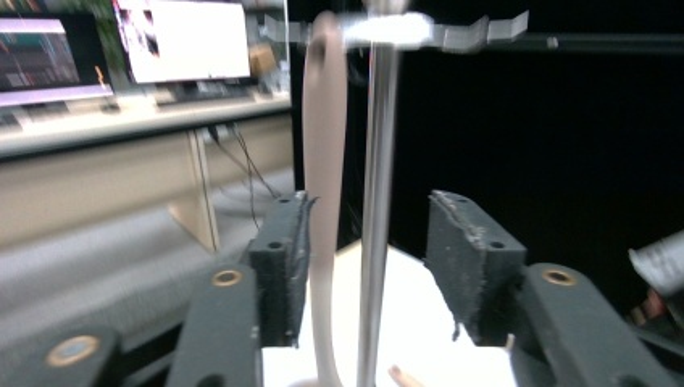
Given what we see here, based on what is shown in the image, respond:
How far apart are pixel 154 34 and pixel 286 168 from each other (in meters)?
0.854

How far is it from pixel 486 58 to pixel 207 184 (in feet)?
4.123

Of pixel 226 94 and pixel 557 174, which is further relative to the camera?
pixel 226 94

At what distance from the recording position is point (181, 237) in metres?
1.881

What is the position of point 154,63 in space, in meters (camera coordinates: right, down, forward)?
(-0.851, -0.593, 1.580)

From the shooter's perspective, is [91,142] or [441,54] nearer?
[91,142]

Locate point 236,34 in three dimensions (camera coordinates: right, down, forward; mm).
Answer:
(-529, -804, 1756)

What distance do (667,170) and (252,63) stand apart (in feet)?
5.813

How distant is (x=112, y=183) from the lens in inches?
53.24

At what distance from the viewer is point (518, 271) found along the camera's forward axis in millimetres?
73

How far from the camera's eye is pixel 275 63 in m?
2.008

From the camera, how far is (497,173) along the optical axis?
3.776 feet

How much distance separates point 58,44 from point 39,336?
3.696 feet

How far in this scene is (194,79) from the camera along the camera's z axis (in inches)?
67.62

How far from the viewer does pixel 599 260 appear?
1003 millimetres

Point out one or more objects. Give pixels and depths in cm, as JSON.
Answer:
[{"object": "pole", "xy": [378, 202], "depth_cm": 22.2}]

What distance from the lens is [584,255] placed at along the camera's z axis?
1027 millimetres

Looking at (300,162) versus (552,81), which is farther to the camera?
(300,162)
